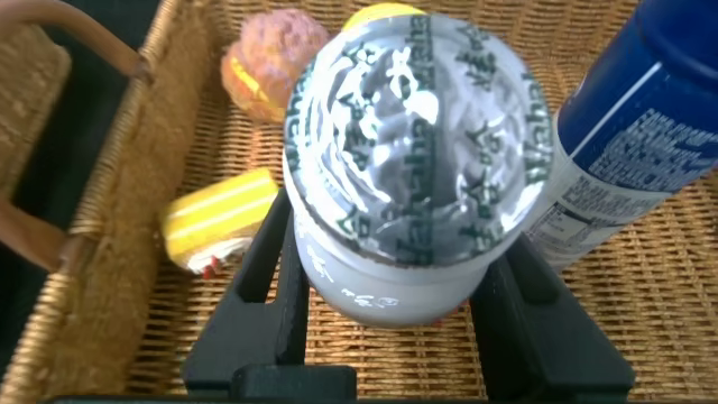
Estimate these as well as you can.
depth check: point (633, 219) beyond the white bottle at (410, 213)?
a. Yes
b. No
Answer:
a.
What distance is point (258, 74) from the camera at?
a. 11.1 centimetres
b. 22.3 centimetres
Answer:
b.
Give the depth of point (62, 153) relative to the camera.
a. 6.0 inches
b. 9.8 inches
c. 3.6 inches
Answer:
b.
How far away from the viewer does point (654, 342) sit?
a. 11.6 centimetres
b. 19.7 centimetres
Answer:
b.
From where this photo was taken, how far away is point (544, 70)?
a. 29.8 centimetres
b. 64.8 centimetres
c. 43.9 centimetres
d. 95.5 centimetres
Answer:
a.
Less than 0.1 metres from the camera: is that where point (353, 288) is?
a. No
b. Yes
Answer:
b.
